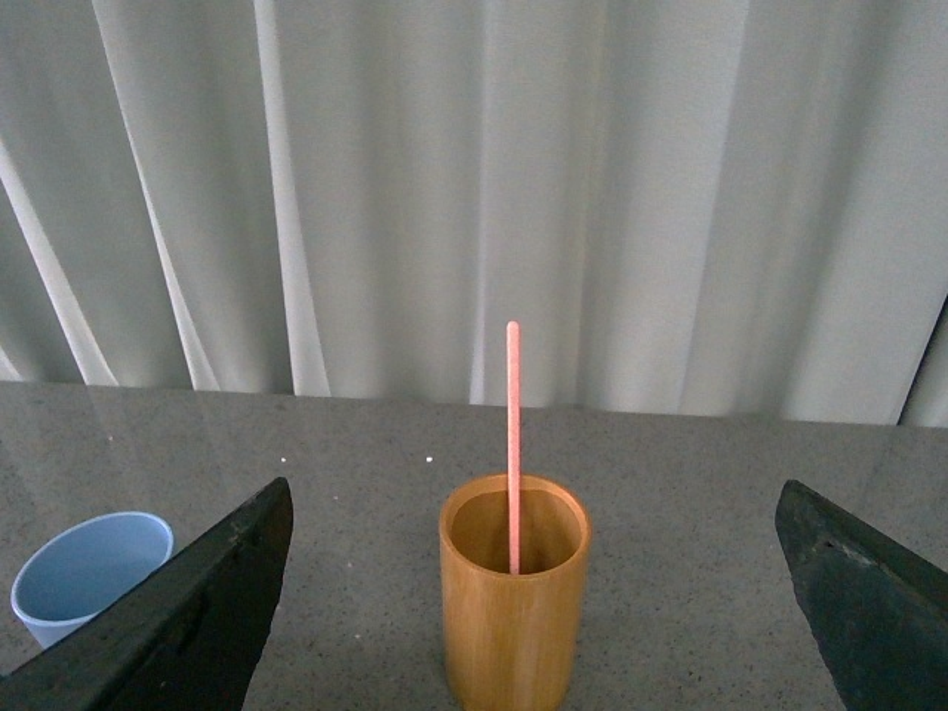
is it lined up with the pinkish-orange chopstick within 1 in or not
no
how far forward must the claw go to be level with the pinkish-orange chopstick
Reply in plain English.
Around 9.0 in forward.
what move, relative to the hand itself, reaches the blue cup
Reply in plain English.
To get to the blue cup: 9.2 in left, 8.3 in down and 6.8 in forward.
